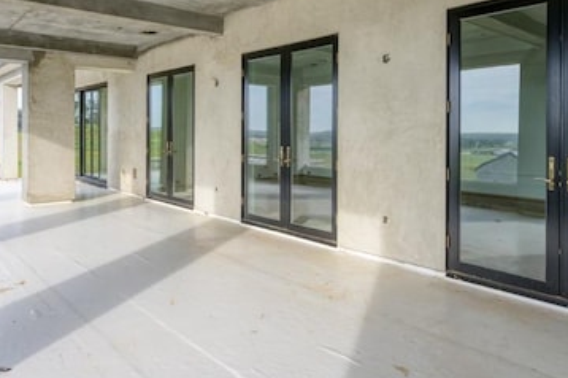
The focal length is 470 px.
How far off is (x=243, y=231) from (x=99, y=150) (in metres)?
7.14

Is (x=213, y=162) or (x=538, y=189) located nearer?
(x=538, y=189)

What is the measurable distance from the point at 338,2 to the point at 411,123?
71.1 inches

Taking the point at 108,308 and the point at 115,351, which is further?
the point at 108,308

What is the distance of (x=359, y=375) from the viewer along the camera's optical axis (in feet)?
9.44

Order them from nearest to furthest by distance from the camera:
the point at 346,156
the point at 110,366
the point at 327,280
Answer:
the point at 110,366, the point at 327,280, the point at 346,156

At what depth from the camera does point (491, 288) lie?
445 centimetres

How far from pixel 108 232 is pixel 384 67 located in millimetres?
4339

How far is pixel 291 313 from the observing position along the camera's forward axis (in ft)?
12.4

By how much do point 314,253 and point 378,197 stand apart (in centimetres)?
104

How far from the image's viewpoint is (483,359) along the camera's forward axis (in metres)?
3.13

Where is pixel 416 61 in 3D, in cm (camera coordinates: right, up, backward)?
(136, 133, -476)

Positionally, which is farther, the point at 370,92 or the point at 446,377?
the point at 370,92

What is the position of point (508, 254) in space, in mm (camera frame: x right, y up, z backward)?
(2020, -569, -4421)

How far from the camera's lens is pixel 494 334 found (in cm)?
351

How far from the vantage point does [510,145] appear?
4269 mm

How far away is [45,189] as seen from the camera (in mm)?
9039

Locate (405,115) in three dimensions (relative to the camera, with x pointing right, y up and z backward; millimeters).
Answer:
(1265, 789, -4904)

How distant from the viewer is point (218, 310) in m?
3.82

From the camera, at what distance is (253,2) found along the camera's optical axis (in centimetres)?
637

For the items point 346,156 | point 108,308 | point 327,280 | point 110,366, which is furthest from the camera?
point 346,156

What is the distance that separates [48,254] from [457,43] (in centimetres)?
495

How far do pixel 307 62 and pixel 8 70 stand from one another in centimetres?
978
